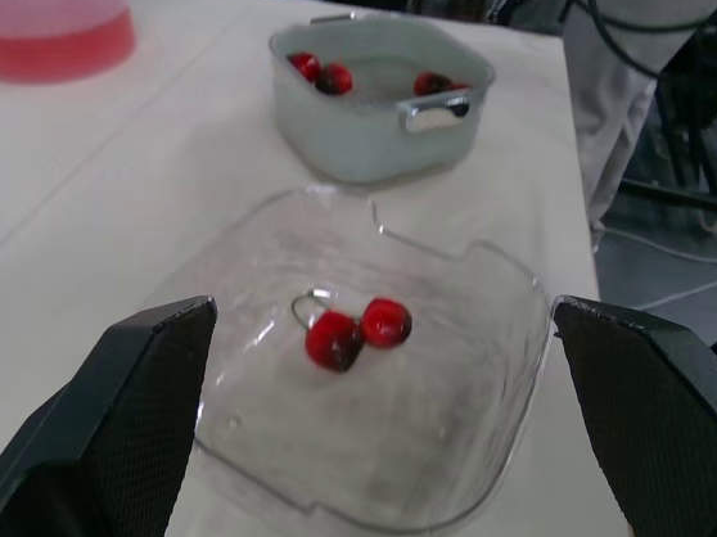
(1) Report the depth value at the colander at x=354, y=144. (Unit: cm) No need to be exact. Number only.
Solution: 36
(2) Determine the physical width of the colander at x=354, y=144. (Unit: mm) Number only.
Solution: 166
